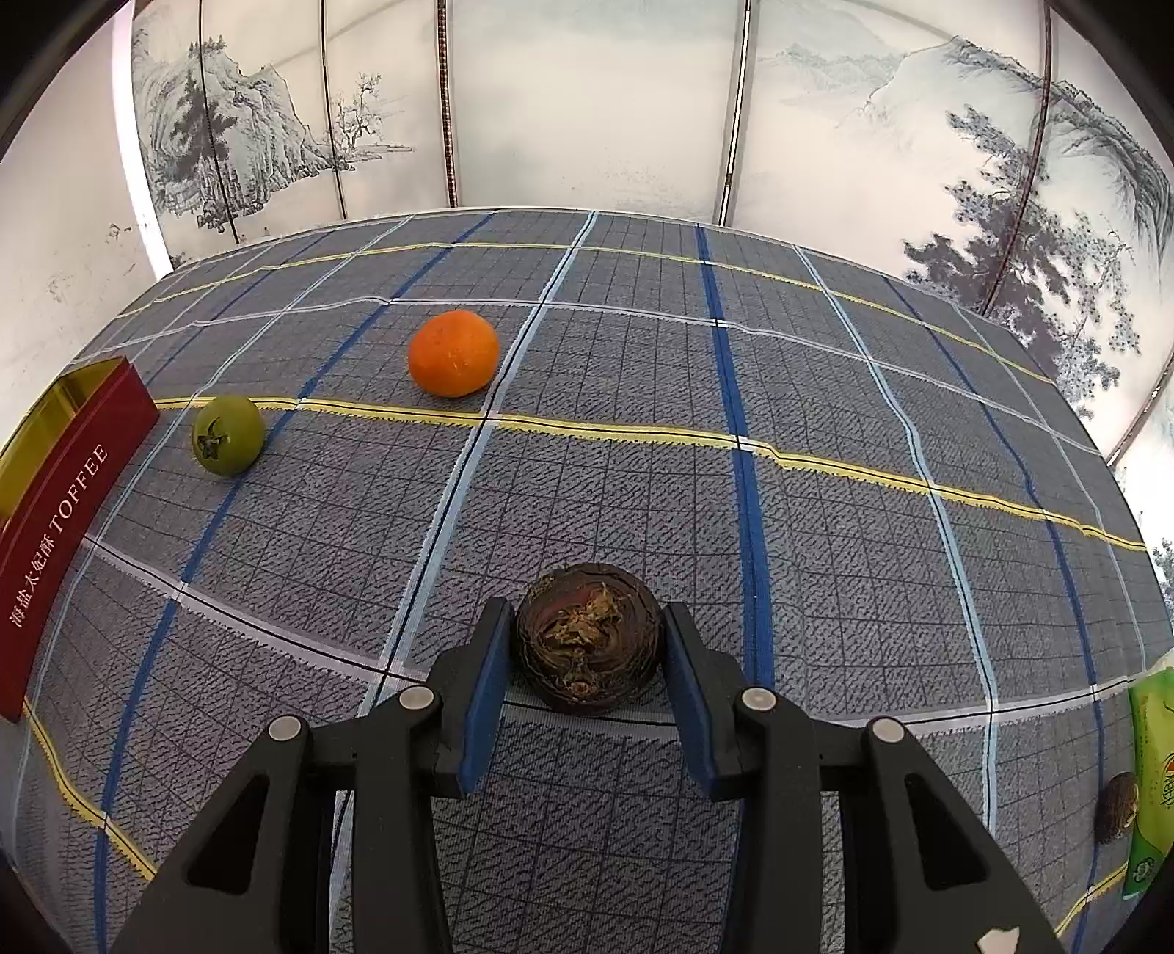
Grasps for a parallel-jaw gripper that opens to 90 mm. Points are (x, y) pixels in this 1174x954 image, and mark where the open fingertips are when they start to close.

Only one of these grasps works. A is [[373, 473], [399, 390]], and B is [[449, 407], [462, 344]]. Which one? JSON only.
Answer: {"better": "B", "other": "misses"}

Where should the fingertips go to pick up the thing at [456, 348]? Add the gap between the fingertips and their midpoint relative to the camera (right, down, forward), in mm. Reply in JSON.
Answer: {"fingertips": [[383, 370], [541, 363]], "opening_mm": 76, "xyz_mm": [-57, -61, 196]}

